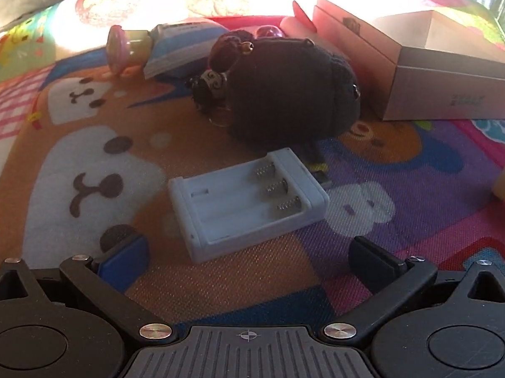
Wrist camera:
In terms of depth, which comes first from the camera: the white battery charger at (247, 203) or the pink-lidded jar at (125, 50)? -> the white battery charger
